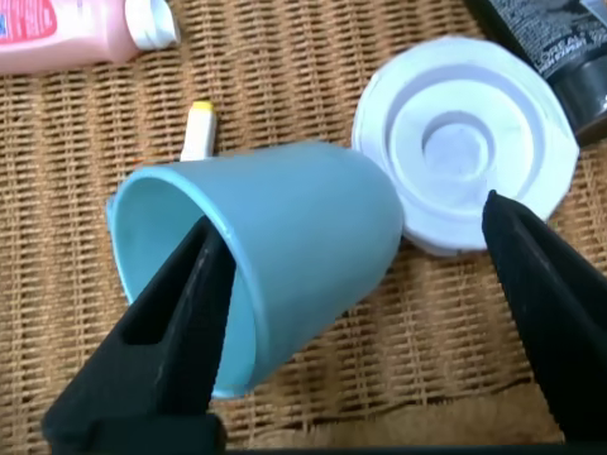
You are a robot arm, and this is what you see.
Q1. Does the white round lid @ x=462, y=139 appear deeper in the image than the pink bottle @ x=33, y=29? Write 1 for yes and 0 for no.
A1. 0

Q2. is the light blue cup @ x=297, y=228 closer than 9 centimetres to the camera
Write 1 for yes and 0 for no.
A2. 0

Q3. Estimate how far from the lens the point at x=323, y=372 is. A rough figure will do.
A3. approx. 21 centimetres

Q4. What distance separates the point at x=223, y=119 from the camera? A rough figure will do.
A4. approx. 23 centimetres

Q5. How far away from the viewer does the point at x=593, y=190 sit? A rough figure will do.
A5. approx. 22 centimetres

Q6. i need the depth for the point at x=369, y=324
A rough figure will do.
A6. approx. 21 centimetres

